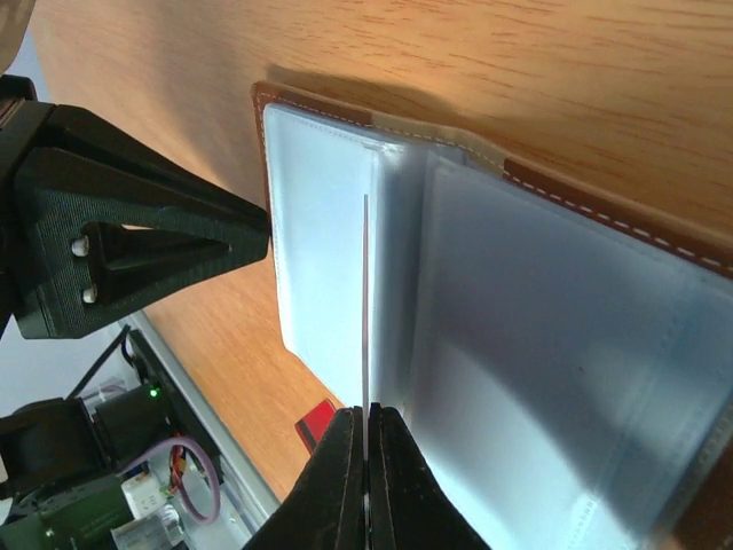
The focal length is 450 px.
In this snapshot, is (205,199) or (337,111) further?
(205,199)

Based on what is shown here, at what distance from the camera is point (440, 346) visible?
116 millimetres

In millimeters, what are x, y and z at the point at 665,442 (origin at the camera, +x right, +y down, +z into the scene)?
(51, 29, 74)

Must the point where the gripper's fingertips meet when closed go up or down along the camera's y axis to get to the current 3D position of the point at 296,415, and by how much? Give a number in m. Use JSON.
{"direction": "down", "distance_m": 0.040}

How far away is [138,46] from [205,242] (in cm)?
13.2

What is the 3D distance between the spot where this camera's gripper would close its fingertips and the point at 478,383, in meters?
0.030

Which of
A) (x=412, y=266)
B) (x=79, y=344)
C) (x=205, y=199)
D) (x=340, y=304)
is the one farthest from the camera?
(x=79, y=344)

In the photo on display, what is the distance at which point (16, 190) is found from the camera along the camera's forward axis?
0.122m

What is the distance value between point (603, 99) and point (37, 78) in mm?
602

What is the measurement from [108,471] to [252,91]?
38.7cm

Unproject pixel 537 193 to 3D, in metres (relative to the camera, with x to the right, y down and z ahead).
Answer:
(0.034, -0.015, 0.087)

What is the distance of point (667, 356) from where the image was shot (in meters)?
0.069

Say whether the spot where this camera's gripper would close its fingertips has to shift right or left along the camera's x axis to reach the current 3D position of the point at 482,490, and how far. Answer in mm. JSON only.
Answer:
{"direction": "right", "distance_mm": 30}

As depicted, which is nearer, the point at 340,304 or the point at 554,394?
the point at 554,394

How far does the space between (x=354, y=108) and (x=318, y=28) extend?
0.082ft

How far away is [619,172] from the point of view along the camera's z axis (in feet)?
0.257

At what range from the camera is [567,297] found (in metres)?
0.081

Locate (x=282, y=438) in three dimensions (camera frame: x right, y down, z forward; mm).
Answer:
(-47, 97, 260)

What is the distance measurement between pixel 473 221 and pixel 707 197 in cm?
4.0

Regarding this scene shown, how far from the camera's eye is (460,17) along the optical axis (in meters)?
0.091

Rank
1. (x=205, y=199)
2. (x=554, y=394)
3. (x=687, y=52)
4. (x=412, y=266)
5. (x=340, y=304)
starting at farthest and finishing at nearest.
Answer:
1. (x=205, y=199)
2. (x=340, y=304)
3. (x=412, y=266)
4. (x=554, y=394)
5. (x=687, y=52)

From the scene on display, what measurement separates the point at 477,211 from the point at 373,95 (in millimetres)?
46

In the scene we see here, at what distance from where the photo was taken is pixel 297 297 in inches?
6.25

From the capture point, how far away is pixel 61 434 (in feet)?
1.245

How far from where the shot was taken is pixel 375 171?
4.20 inches

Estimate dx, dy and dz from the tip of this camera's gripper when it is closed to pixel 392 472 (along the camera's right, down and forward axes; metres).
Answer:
(0.004, -0.004, -0.029)

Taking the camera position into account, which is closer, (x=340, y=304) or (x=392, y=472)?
(x=392, y=472)
